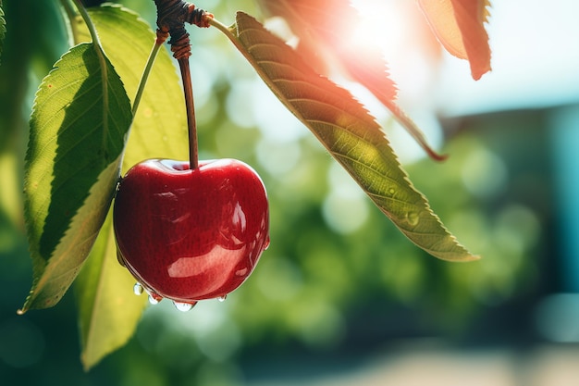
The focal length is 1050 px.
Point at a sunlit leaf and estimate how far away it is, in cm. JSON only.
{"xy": [144, 142], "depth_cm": 19.2}
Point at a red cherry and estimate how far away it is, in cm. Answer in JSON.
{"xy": [190, 226], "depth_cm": 16.1}
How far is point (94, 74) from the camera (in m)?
0.158
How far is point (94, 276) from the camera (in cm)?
19.7
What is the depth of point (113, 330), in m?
0.199
